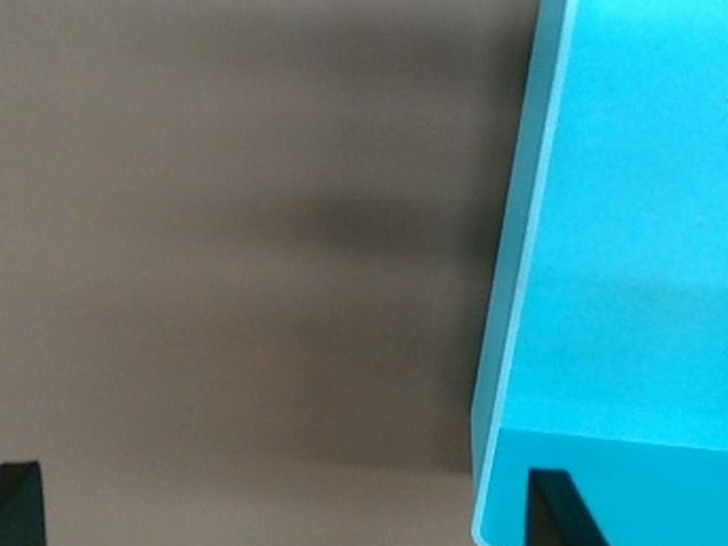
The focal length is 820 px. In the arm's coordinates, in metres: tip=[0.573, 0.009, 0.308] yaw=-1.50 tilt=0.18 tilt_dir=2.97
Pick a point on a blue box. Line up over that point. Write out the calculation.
Blue box: at (724, 209)
Where the gripper would land: (346, 134)
Error right in the image ≈ 0.218 m
Error up in the image ≈ -0.046 m
Image right, in the arm's axes = (cos(yaw), sin(yaw)) = (cos(-1.50), sin(-1.50)) = (0.071, -0.997)
Image up, in the arm's axes = (-sin(yaw), cos(yaw)) = (0.997, 0.071)
Move = error right · image right + error up · image up = 0.218 · (0.071, -0.997) + (-0.046) · (0.997, 0.071) = (-0.030, -0.221) m
Goal = tip + move = (0.573, 0.009) + (-0.030, -0.221) = (0.543, -0.212) m
Distance to move = √((-0.030)² + (-0.221)²) = 0.223 m
Lined up to begin with (within 0.02 m)? 0.223 ≥ 0.02, so no
